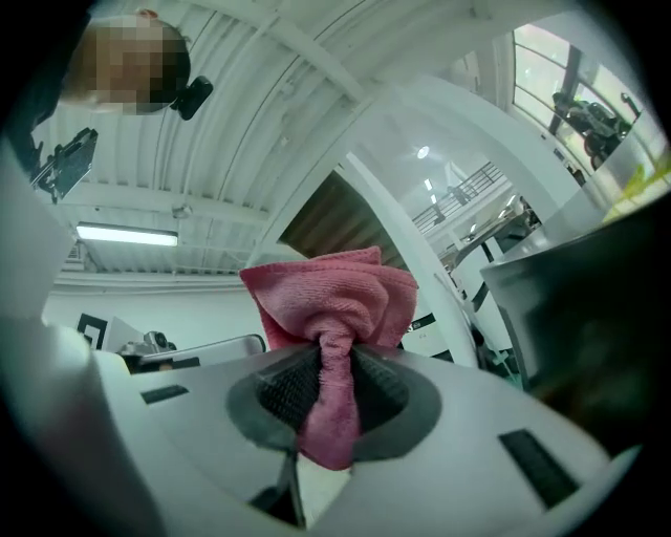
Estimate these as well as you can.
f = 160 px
[INFO] far object the cloth at pixel (333, 298) vs the spot at pixel (364, 128): the spot at pixel (364, 128)
[INFO] depth to the spot at pixel (300, 335): 10cm
[INFO] distance from the cloth at pixel (333, 298) to the spot at pixel (381, 312): 3cm
[INFO] estimated 3D distance, the spot at pixel (300, 335) to the spot at pixel (442, 319): 110cm
[INFO] 3D distance between the spot at pixel (364, 128) and the spot at pixel (191, 221): 222cm
